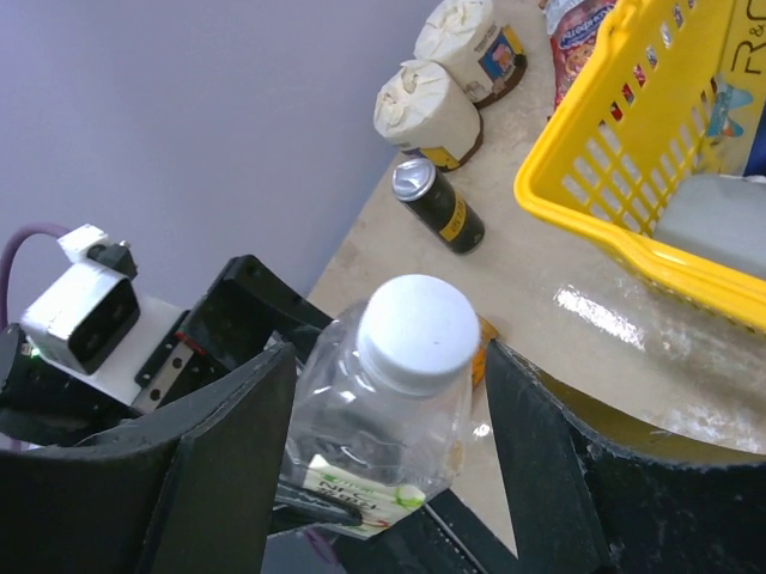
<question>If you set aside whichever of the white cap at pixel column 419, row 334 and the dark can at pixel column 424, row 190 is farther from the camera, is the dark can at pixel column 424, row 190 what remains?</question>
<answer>no</answer>
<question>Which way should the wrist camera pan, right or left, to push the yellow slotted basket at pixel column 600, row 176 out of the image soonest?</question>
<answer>left</answer>
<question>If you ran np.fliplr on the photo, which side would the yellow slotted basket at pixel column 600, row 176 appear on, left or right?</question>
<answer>left</answer>
